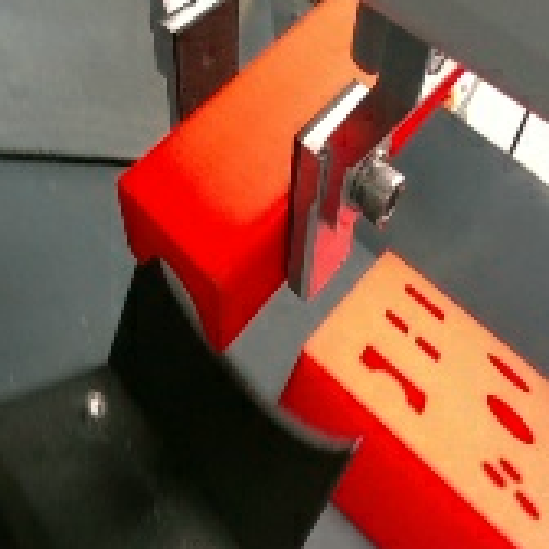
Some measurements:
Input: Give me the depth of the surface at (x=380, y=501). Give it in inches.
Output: 10.7 in
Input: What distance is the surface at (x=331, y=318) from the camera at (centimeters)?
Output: 31.6 cm
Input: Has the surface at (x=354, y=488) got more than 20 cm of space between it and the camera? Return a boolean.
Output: true
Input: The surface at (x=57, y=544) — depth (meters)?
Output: 0.178 m
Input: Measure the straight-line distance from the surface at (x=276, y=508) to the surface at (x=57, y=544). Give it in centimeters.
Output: 8.6 cm
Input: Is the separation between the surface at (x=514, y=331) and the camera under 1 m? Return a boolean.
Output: true
